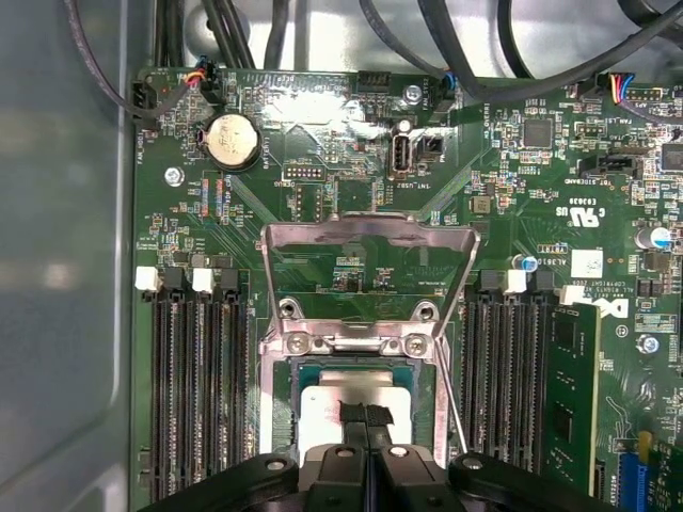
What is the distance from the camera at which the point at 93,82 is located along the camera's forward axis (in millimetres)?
143

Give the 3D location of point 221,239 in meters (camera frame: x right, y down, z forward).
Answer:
(-0.048, -0.009, 0.171)

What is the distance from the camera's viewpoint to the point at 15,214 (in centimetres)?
11.0

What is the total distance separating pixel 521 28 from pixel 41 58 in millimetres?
184

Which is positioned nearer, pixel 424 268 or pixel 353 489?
pixel 353 489

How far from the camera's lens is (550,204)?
173mm

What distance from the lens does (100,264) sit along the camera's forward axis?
0.152m

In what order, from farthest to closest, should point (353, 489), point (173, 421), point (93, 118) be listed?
point (173, 421) > point (93, 118) > point (353, 489)

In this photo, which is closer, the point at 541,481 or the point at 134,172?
the point at 541,481

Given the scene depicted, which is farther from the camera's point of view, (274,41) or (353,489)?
(274,41)

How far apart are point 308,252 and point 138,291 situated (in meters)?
0.070

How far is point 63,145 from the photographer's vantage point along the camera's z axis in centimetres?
12.9

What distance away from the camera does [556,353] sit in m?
0.162

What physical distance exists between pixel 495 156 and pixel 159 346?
0.156m

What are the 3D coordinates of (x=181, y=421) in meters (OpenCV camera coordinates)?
(-0.063, 0.064, 0.169)

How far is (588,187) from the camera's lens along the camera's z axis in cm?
17.3

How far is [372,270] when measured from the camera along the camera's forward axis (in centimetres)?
17.2

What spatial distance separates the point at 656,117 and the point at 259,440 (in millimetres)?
199

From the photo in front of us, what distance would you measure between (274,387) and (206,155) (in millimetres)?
97

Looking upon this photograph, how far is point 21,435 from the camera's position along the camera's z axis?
0.114 metres

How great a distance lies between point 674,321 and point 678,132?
0.257 ft

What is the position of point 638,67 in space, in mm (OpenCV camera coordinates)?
(133, -86, 185)

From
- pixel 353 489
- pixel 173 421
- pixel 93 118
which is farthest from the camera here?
pixel 173 421
